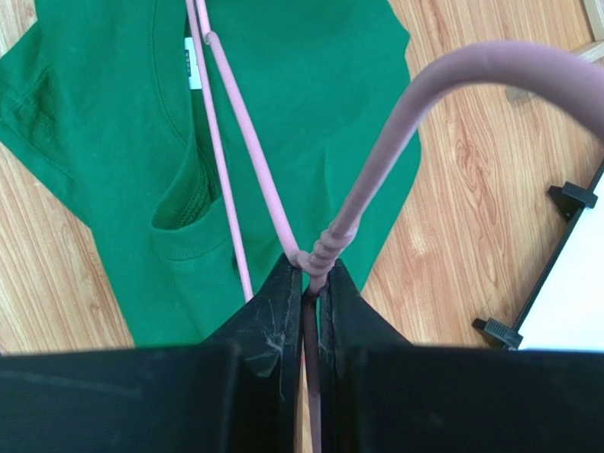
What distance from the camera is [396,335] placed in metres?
0.088

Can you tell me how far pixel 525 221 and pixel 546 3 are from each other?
0.206m

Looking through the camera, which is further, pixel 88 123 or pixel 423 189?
pixel 423 189

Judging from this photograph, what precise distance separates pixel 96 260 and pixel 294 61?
0.170 m

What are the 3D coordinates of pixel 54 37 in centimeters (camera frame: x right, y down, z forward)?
(-13.6, -10.4, 27.0)

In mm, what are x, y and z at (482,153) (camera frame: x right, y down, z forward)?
(158, -64, 423)

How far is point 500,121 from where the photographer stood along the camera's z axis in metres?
0.430

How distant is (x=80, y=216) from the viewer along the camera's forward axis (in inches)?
11.58

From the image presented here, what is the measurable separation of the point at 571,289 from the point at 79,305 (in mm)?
385

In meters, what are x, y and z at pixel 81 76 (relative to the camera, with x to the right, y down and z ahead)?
(-0.120, -0.082, 0.268)

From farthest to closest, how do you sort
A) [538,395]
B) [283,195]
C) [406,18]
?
[406,18], [283,195], [538,395]

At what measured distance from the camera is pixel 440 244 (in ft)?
1.342

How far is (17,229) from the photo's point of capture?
0.286 m

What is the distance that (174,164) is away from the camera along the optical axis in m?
0.266

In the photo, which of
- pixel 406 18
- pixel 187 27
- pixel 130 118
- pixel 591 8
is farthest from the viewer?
pixel 591 8

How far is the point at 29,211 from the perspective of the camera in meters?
0.287

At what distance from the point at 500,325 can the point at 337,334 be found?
0.362 metres

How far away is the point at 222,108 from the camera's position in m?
0.286

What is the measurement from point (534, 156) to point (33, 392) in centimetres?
48.4

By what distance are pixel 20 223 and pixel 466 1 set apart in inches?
14.82

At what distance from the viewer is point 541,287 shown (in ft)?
1.380

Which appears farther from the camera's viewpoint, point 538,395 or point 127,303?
point 127,303
